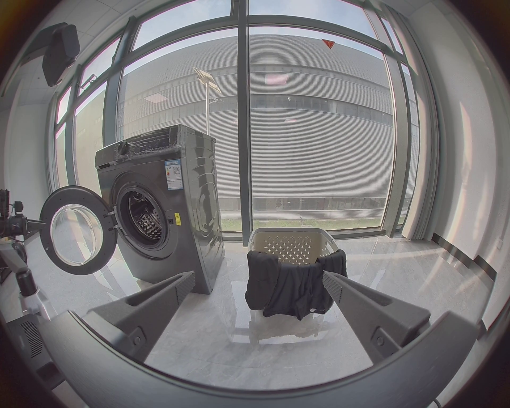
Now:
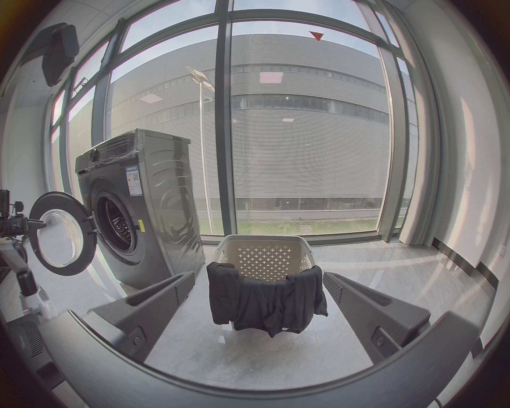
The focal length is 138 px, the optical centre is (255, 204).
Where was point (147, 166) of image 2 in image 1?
[187, 161]
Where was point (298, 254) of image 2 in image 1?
[318, 244]
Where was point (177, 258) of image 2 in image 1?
[205, 253]
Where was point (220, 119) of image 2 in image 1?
[242, 121]
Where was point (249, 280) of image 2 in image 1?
[285, 264]
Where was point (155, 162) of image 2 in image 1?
[192, 158]
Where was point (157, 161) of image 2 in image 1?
[194, 157]
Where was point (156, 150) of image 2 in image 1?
[193, 147]
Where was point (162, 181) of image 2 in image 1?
[197, 176]
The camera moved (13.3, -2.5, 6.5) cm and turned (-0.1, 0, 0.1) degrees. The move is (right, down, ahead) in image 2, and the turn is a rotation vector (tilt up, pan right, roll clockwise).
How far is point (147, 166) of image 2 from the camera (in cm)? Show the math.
Same point in image 1: (187, 161)
Lens distortion: too large to triangulate
Depth ≈ 40.9 cm
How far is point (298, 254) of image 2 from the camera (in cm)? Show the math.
Same point in image 1: (318, 244)
Lens distortion: too large to triangulate
Depth ≈ 60.8 cm
